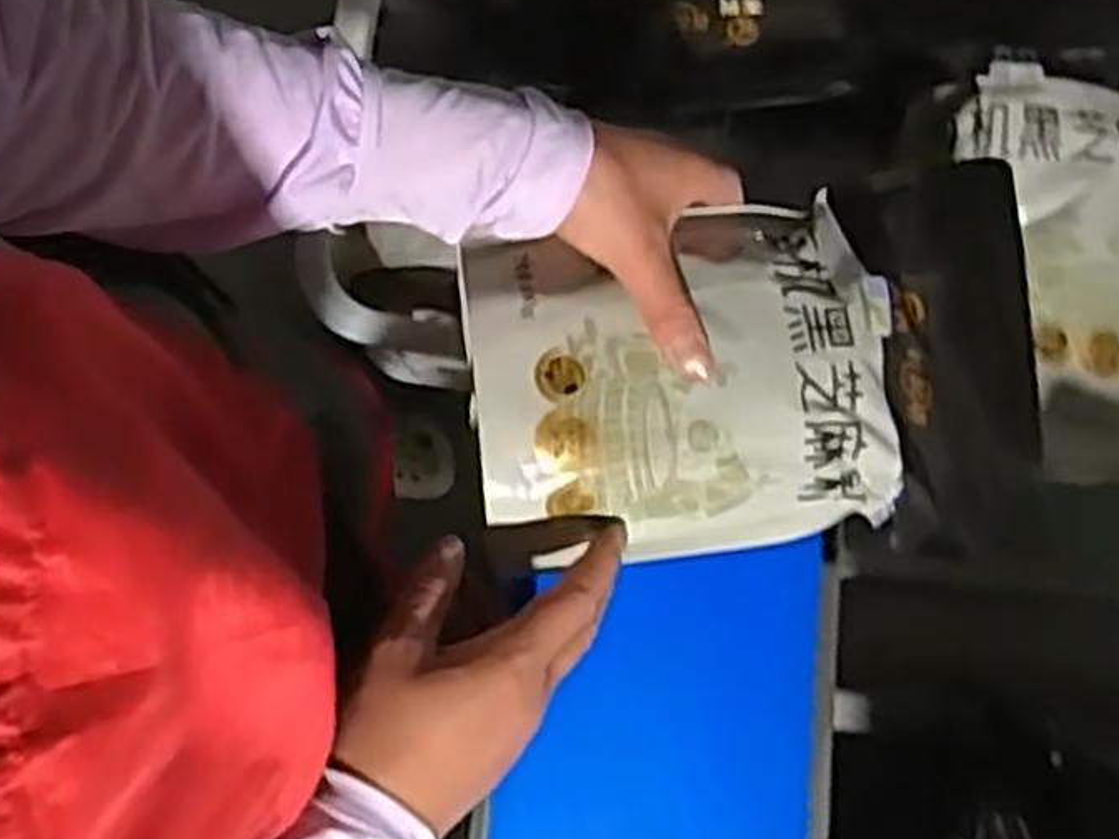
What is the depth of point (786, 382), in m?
0.46
